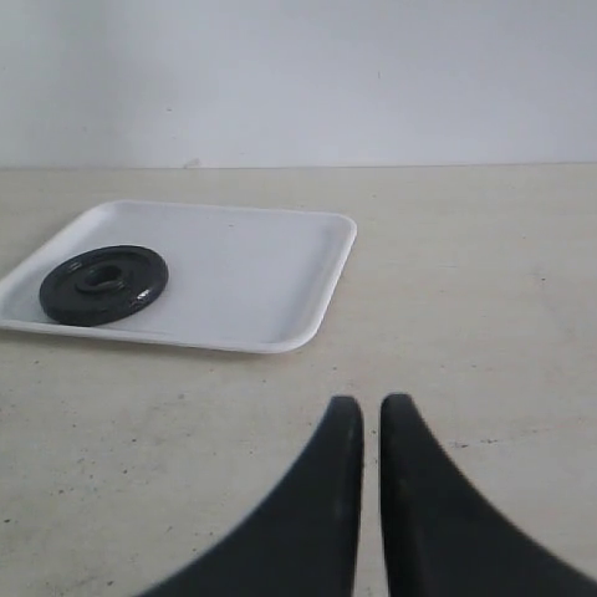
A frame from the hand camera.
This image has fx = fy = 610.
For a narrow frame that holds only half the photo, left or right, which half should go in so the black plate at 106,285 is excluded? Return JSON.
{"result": "right"}
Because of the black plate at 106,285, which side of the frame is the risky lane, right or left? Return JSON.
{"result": "left"}
